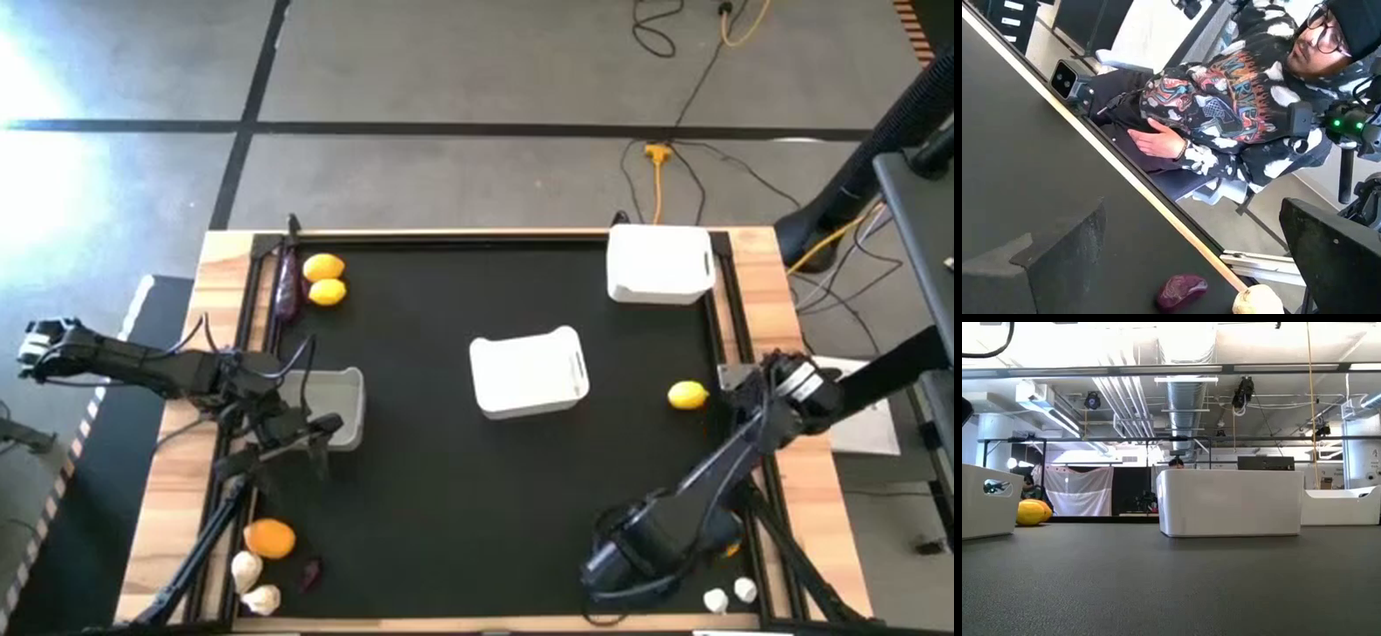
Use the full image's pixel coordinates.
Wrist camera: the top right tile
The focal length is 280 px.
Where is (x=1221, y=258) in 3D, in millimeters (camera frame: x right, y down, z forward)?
(60, 121, 335)

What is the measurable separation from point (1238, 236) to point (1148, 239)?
168.2 cm

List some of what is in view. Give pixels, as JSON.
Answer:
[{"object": "person", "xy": [1238, 96]}]

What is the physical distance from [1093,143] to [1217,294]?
236mm

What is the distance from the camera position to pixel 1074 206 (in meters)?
0.280

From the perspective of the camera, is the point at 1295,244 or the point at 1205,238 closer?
the point at 1295,244

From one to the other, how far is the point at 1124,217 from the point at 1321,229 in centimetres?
24.7

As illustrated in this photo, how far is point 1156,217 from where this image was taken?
0.334 m

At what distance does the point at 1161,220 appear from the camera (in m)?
0.335

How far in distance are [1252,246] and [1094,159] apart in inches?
67.78

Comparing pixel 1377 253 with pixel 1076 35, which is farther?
pixel 1076 35

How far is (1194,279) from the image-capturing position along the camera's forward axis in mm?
263

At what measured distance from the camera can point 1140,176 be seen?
376 mm

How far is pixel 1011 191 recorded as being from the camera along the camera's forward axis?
0.830 feet

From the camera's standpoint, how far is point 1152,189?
36.8 centimetres

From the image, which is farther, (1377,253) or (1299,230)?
(1299,230)

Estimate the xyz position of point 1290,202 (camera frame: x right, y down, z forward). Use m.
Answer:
(0.042, 0.016, 0.101)

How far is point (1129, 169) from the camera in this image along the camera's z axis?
377mm
